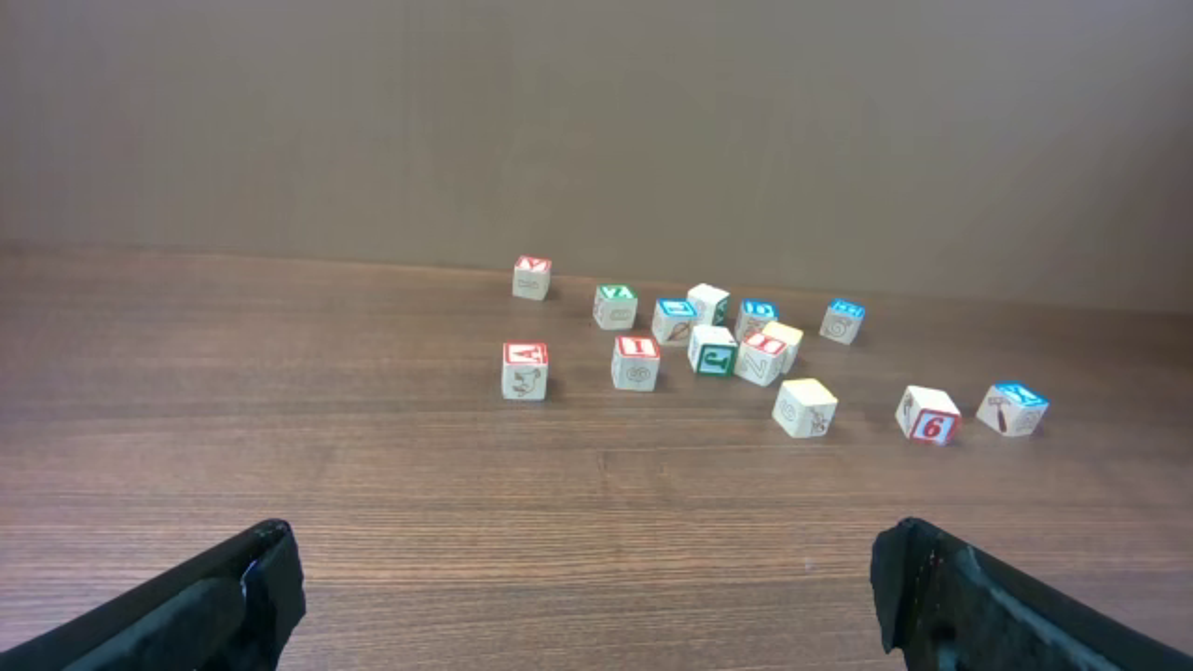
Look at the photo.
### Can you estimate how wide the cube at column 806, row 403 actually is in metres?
0.040 m

